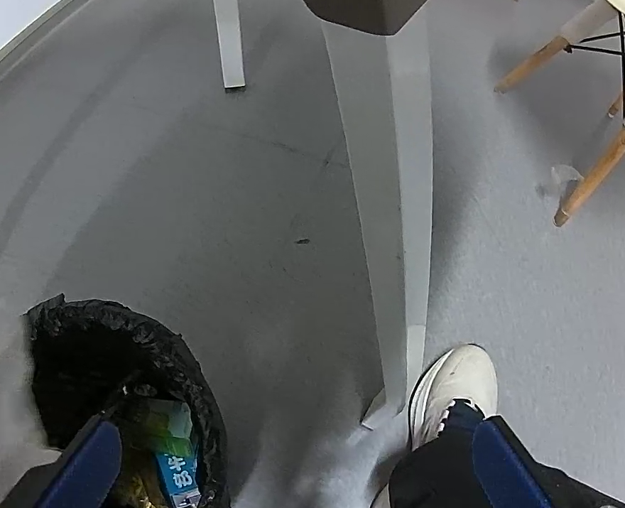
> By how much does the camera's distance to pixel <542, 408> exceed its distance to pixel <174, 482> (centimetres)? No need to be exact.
15 cm
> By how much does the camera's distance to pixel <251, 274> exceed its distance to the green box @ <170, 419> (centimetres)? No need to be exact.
21 cm
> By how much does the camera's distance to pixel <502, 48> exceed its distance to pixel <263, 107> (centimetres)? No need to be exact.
19 cm
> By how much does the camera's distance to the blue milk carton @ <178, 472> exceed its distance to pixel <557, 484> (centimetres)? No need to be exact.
33 cm
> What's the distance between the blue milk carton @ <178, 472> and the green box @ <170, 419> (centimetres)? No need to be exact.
6 cm
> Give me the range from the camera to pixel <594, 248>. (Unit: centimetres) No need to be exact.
70 cm
